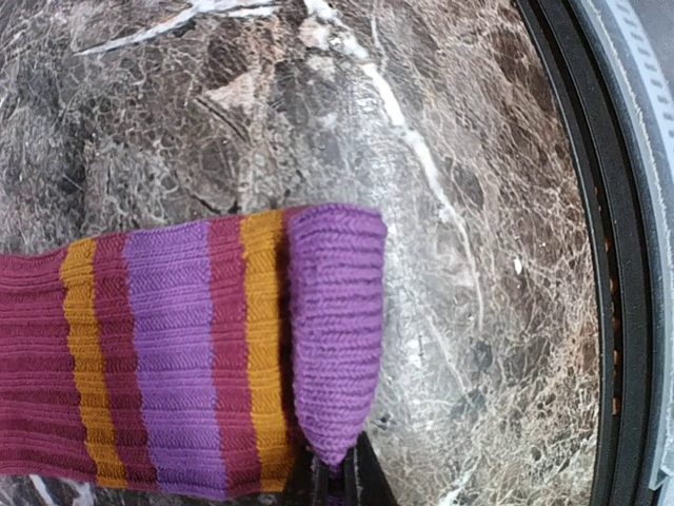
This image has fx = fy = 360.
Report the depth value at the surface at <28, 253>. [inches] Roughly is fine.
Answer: Roughly 3 in.
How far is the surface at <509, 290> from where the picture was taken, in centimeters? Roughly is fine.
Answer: Roughly 11 cm.
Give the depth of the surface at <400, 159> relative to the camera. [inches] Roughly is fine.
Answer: Roughly 4 in.
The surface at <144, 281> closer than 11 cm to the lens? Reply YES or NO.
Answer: YES.
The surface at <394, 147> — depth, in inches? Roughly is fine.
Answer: Roughly 4 in.
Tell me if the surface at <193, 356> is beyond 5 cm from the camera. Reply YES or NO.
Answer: YES.
